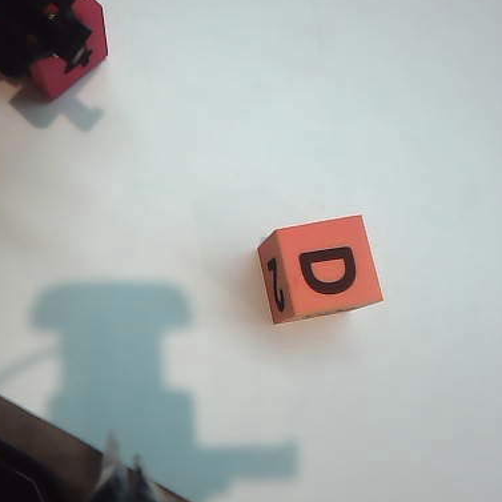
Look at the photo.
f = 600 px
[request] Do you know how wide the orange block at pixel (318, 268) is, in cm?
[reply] 6.5 cm or so.
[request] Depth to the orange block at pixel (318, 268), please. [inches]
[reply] Close to 13.3 in.
